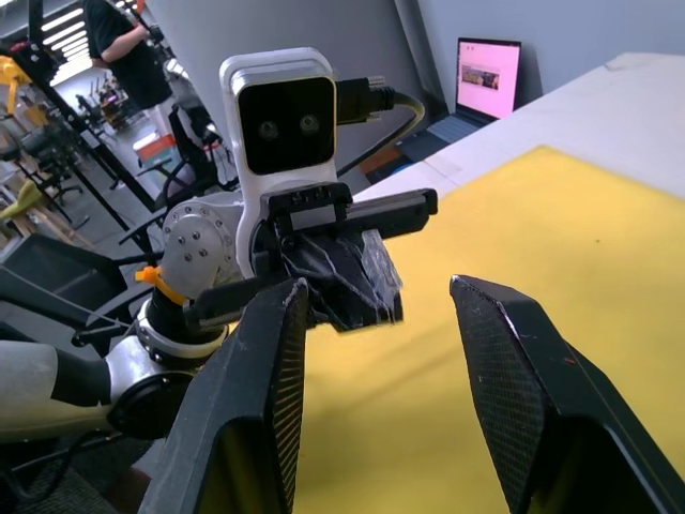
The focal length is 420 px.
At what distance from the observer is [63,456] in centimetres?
33.3

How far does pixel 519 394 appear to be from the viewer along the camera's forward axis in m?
0.066

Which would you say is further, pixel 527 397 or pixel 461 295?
pixel 461 295

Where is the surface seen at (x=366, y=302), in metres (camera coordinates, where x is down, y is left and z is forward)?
(0.017, -0.009, 0.143)

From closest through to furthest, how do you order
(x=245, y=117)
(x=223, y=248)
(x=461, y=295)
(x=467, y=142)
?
(x=461, y=295) < (x=245, y=117) < (x=223, y=248) < (x=467, y=142)

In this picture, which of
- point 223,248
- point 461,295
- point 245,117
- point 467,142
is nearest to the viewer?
point 461,295

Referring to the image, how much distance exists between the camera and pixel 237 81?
15.5 cm

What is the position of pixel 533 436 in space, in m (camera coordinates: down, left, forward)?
(0.027, -0.029, 0.062)

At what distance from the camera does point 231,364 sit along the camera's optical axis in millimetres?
66

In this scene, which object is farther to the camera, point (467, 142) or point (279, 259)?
point (467, 142)

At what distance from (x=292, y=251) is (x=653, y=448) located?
0.418ft

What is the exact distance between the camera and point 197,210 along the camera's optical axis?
0.251 m

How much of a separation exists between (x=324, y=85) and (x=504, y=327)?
0.399 feet

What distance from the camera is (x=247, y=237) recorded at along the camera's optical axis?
0.604 feet

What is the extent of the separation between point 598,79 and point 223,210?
725mm

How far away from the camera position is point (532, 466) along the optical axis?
0.205 feet

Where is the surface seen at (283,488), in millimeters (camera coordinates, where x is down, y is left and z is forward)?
(36, 9, 65)

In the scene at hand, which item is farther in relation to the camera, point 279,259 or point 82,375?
point 82,375

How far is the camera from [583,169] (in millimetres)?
508

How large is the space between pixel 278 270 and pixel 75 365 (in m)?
0.238

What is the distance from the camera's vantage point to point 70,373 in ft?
0.996

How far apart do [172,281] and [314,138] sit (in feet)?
0.500

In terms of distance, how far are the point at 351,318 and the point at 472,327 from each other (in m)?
0.062
